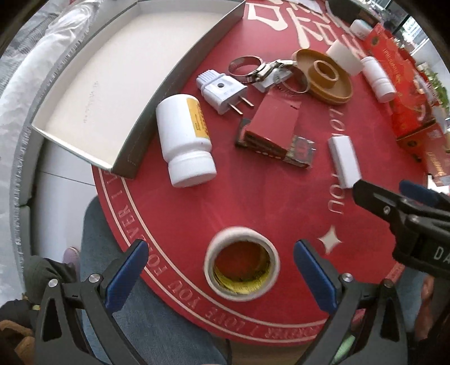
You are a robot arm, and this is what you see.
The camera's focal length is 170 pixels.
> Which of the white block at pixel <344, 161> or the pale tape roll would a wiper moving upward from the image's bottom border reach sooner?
the pale tape roll
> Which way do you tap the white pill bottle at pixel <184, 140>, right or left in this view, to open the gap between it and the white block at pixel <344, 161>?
left
